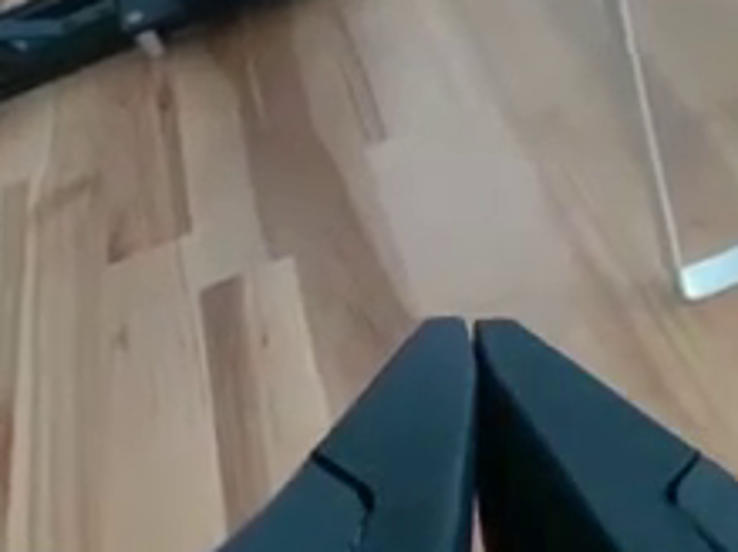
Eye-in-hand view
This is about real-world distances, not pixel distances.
- Please give distance of pixel 665,318 from pixel 75,358.
- 249 mm
- is the camera less than 600 mm away from pixel 75,358
- Yes
- Can you tell me which is farther away, pixel 665,318 or pixel 311,149?
- Pixel 311,149
- Depth to pixel 685,321, please.
- 385 mm
- Check if pixel 69,412 is closer to camera than pixel 722,445.
- No
- Depth estimate for pixel 321,254, please.
- 470 mm
